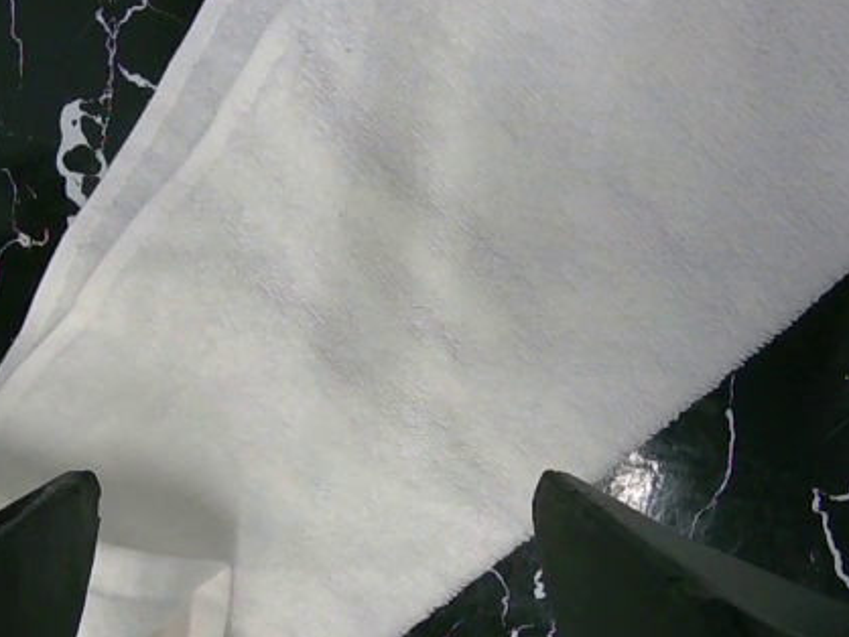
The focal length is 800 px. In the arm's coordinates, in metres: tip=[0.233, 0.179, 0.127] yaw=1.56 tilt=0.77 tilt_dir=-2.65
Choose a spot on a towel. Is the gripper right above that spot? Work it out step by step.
Towel: at (484, 167)
Going straight down, the gripper lands at: (470, 378)
Offset right in the picture ~ 0.002 m
Offset up in the picture ~ 0.064 m
Picture right, in the arm's axes = (cos(yaw), sin(yaw)) = (cos(1.56), sin(1.56)) = (0.011, 1.000)
Picture up, in the arm's axes = (-sin(yaw), cos(yaw)) = (-1.000, 0.011)
Move = offset right * picture right + offset up * picture up = 0.002 * (0.011, 1.000) + 0.064 * (-1.000, 0.011) = (-0.064, 0.003) m
Target = tip + move = (0.233, 0.179) + (-0.064, 0.003) = (0.169, 0.182) m
Distance to move = sqrt((-0.064)**2 + 0.003**2) = 0.064 m
Lined up (within 0.02 m)? 0.064 >= 0.02, so no
